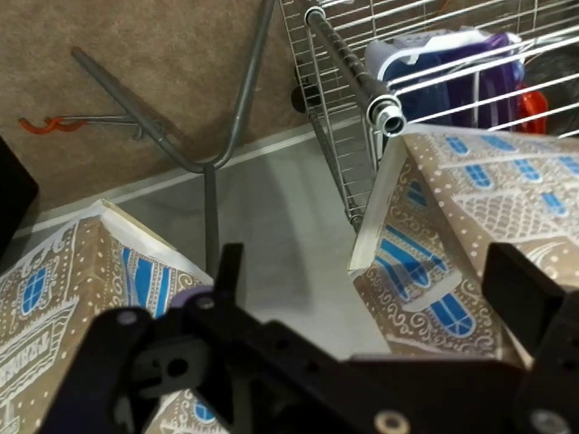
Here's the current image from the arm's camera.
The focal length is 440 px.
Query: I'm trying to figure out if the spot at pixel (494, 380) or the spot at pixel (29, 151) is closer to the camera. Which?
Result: spot at pixel (494, 380)
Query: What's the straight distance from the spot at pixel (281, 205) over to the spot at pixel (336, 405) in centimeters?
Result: 111.6
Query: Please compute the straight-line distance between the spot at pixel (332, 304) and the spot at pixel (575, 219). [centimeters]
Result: 62.0
